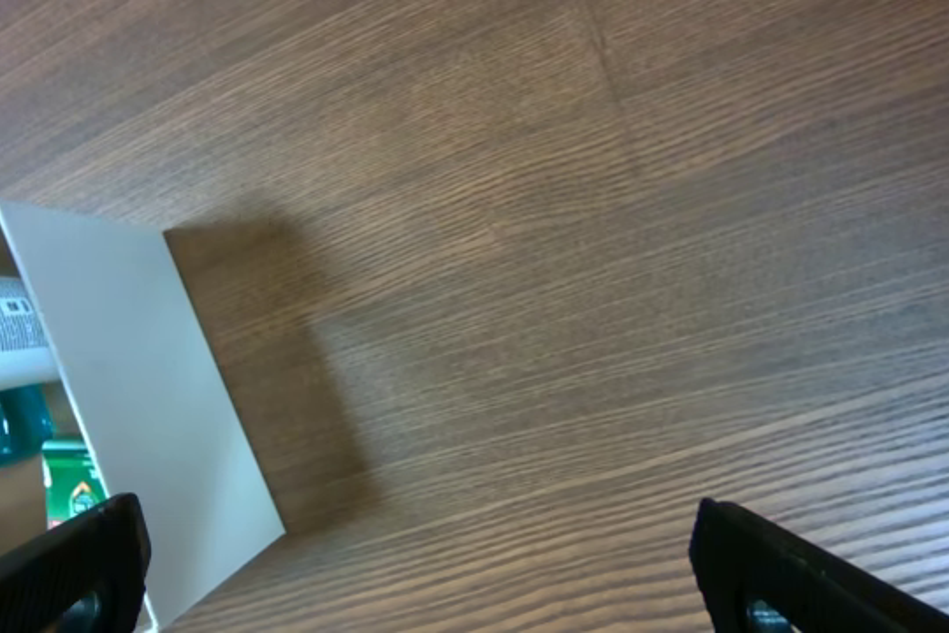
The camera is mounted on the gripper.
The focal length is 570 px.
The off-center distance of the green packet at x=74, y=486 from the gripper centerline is 19.6 cm to the left.
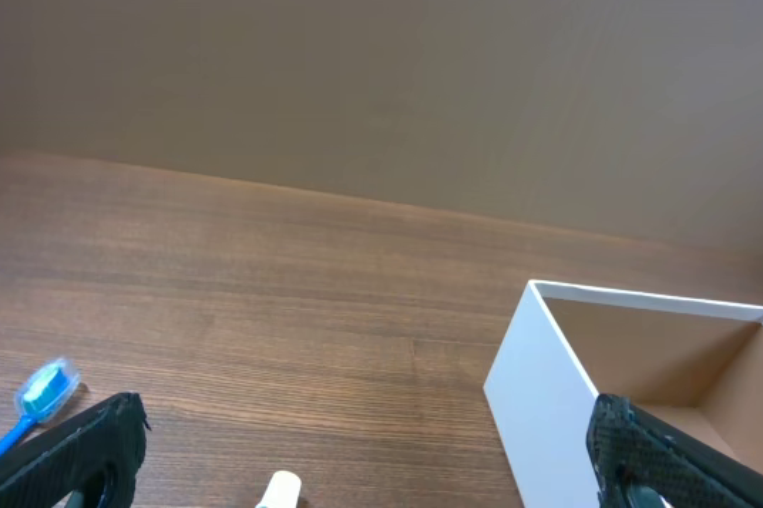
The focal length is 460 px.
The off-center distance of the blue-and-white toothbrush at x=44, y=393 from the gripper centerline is 18.5 cm to the left.
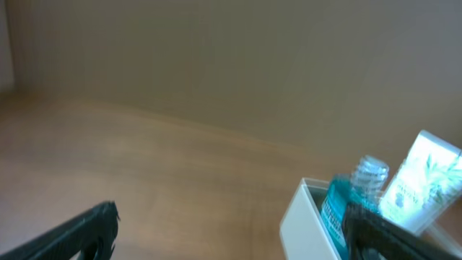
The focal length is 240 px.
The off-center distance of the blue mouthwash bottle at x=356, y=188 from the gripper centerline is 15.3 cm to the right.
